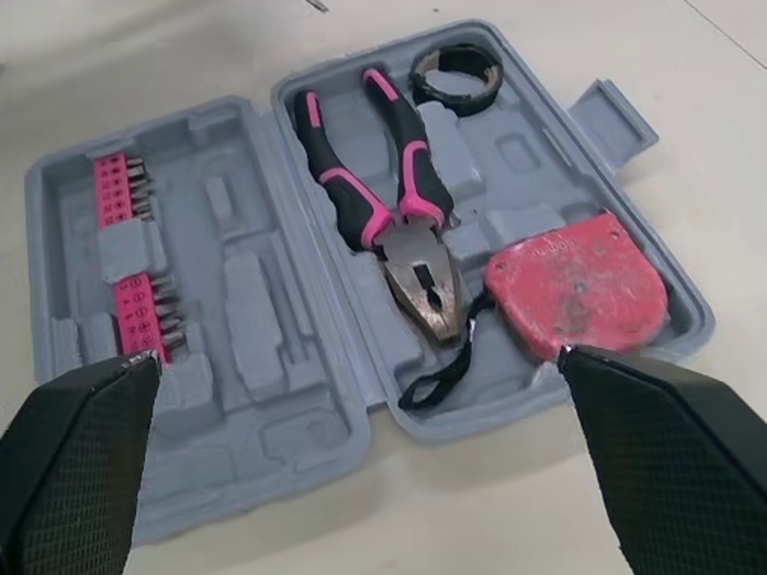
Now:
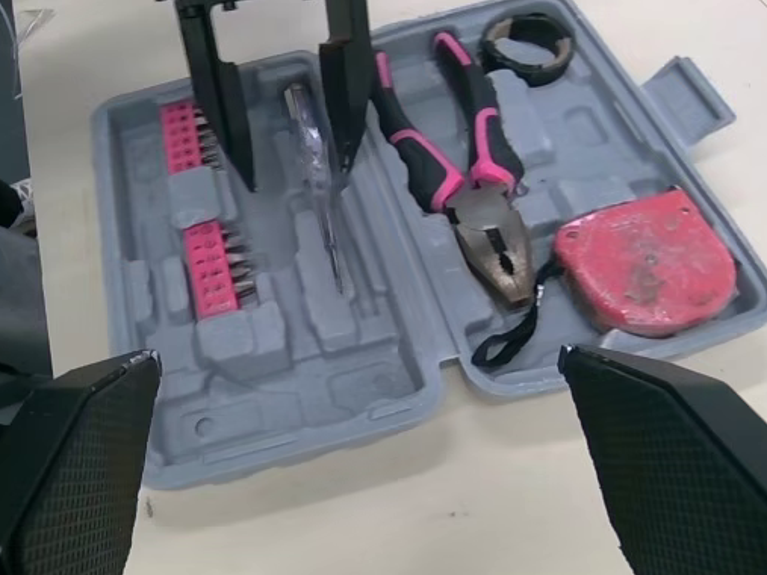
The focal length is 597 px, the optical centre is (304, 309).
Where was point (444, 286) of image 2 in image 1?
[372, 327]
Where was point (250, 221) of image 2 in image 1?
[180, 271]
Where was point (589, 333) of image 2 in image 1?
[525, 366]
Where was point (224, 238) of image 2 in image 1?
[154, 290]
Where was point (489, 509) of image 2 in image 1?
[425, 559]
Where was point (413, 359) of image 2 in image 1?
[341, 405]
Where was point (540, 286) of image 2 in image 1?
[472, 320]
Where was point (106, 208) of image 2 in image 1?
[37, 266]
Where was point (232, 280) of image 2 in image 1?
[161, 333]
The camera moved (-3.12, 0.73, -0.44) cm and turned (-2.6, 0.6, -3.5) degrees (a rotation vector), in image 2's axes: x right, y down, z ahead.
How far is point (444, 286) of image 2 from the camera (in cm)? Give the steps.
Same point in image 1: (372, 327)
Lens distortion: small
With the camera's turn undone = (372, 327) rotated by (2.6, -0.6, 3.5) degrees = (365, 304)
Shift in x = 365 - 444 = -79 px
Pixels from centre = 365 - 304 = 61 px
Depth = (focal length × move right - pixels from centre × move ahead) / shift = (597 × (-3.12) - 61 × (-0.44)) / (-79) = (-1862.64 - (-26.84)) / (-79) = -1835.8 / (-79) = 23.2 cm
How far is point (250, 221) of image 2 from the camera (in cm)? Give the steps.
Same point in image 1: (180, 271)
Lens distortion: small
With the camera's turn undone = (180, 271) rotated by (2.6, -0.6, 3.5) degrees = (176, 236)
Shift in x = 176 - 250 = -74 px
Pixels from centre = 176 - 304 = -128 px
Depth = (focal length × move right - pixels from centre × move ahead) / shift = (597 × (-3.12) - (-128) × (-0.44)) / (-74) = (-1862.64 - 56.32) / (-74) = -1918.96 / (-74) = 25.9 cm
